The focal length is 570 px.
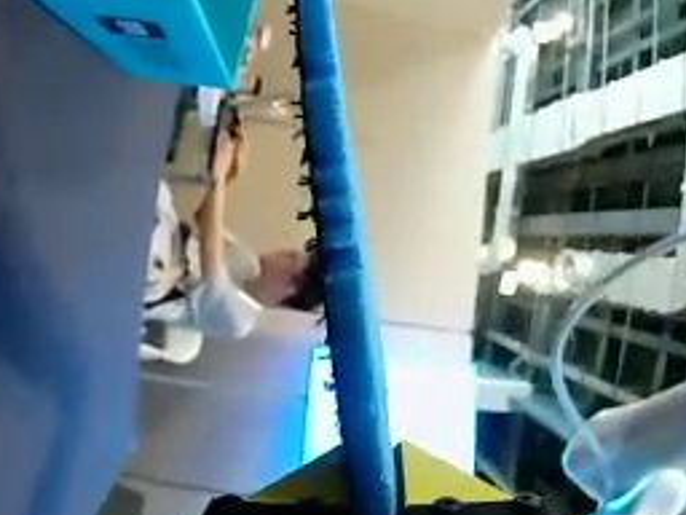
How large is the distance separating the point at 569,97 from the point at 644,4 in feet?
4.490

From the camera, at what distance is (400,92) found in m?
2.578

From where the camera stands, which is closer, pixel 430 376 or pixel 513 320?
pixel 430 376

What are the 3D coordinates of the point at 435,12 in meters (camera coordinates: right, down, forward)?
(0.439, -1.191, 2.550)

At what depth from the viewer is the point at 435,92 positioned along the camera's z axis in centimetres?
260.2

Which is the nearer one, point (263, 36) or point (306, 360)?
point (263, 36)

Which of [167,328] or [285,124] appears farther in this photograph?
[285,124]

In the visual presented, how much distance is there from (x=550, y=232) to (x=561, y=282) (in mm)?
641

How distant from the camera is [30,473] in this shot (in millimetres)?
505

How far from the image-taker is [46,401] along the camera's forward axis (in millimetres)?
550

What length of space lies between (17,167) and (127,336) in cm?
55.8

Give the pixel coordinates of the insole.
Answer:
[341,296]

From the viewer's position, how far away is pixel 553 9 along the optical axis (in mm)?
6026

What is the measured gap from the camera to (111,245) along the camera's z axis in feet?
2.436

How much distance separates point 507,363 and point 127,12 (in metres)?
6.668

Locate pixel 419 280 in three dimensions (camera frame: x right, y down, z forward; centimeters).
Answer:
(34.1, 10.3, 252.4)

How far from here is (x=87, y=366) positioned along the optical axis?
696 mm

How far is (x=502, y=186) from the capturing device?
6594 mm
